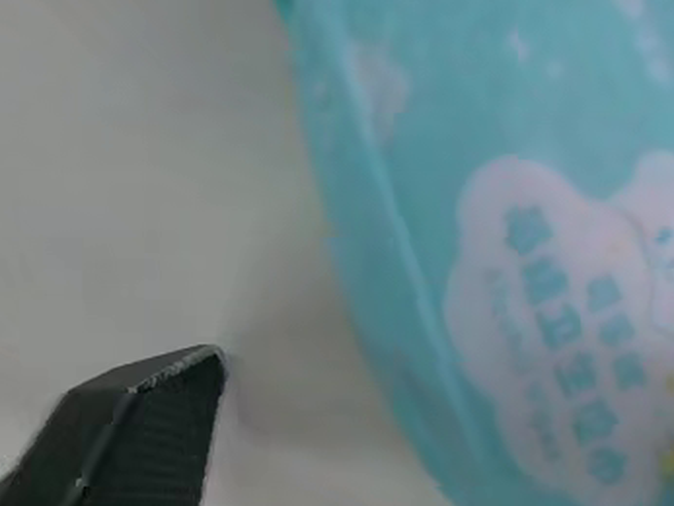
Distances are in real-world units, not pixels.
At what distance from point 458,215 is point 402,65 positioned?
15 mm

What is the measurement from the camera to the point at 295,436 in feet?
0.326

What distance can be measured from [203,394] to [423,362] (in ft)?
0.096

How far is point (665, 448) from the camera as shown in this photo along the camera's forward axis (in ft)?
0.243

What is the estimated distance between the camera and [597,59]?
0.073 meters

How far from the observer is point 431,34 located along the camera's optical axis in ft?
0.242

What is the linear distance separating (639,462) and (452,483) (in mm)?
20

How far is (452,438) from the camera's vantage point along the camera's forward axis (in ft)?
0.250

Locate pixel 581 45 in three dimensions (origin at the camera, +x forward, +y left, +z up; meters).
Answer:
(0.073, -0.024, 0.020)

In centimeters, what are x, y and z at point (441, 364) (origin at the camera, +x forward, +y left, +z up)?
(7.4, -1.0, -1.1)

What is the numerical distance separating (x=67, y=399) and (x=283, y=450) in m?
0.034

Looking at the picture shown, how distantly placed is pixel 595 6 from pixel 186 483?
0.066 metres

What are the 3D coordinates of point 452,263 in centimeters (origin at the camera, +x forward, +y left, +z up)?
(7.3, -1.1, -0.1)

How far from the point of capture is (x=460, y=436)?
0.075m

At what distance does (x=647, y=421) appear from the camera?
0.073 metres

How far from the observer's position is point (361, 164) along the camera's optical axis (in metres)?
0.076

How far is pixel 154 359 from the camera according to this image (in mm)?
89
